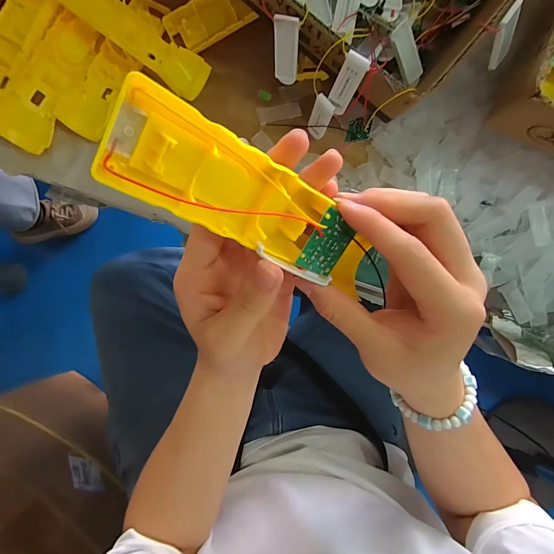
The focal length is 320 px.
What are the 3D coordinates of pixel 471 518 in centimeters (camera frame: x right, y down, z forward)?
(17.4, 21.7, 28.4)

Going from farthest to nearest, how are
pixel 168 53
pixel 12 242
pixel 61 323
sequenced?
pixel 61 323 > pixel 12 242 > pixel 168 53

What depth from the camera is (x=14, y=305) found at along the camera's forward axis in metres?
1.045

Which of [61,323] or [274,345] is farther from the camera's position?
[61,323]

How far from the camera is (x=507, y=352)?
33.3 centimetres

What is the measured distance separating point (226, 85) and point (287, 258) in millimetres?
280

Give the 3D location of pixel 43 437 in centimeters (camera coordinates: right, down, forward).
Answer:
(-46.8, 32.1, 63.6)

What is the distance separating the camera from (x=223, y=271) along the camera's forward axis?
0.608 feet

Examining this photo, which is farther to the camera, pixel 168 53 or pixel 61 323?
pixel 61 323

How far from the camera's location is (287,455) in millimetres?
379

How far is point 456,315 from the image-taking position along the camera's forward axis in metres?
0.153

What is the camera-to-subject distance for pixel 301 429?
421 millimetres

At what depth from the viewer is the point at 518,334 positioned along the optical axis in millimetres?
367

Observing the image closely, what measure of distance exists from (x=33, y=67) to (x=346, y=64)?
0.997 feet

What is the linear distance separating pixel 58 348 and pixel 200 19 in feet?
4.057

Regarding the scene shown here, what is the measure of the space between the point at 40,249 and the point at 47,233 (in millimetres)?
102

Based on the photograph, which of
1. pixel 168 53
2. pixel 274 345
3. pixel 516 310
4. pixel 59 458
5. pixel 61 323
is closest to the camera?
pixel 274 345

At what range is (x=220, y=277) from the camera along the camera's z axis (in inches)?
7.24

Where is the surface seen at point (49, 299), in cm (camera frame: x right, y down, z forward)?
(-81.4, 7.9, 113.3)

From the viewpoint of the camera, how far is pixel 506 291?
367mm

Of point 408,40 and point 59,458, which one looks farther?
point 59,458

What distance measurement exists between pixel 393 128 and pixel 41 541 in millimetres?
691

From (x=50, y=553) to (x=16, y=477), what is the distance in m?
0.163
